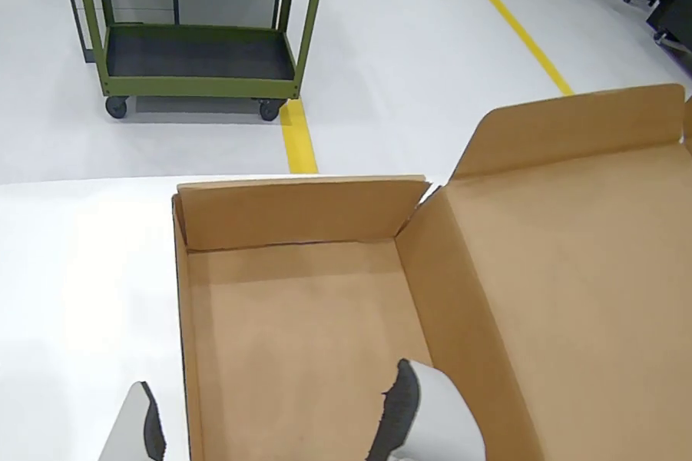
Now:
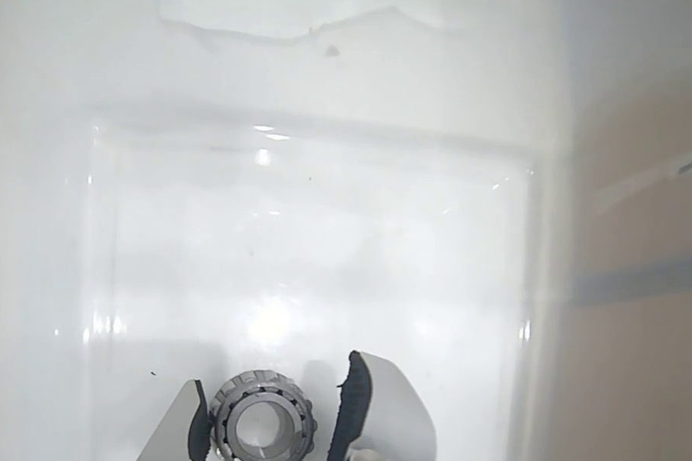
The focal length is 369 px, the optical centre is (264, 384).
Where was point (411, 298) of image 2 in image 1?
out of view
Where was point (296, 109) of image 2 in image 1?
out of view
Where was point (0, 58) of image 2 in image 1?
out of view
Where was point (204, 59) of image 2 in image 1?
out of view
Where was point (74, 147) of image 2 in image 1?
out of view
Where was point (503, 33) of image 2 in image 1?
out of view
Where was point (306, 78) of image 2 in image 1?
out of view
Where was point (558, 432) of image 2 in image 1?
out of view
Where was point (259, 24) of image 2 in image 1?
out of view
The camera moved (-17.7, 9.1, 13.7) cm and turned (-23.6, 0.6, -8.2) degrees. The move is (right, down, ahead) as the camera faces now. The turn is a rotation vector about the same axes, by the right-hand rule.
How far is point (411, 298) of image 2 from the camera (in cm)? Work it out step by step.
Match in image 1: out of view, so can't triangulate
Depth ≈ 13.8 cm
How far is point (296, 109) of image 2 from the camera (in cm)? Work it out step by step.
Match in image 1: out of view, so can't triangulate
Depth ≈ 12.9 cm
